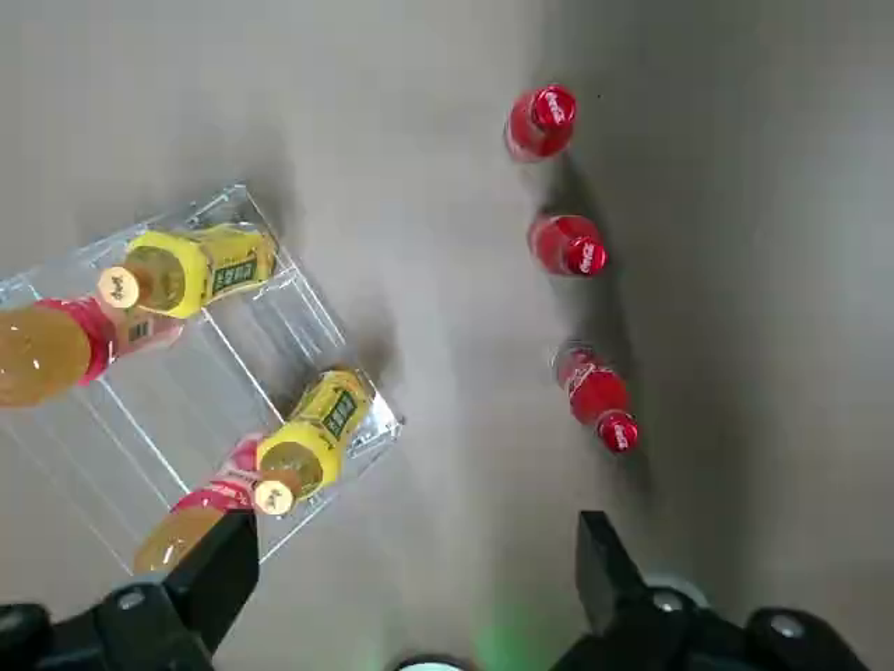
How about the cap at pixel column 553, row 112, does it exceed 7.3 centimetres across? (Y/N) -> N.
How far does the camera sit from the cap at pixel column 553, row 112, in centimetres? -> The picture puts the cap at pixel column 553, row 112 at a depth of 37.5 centimetres.
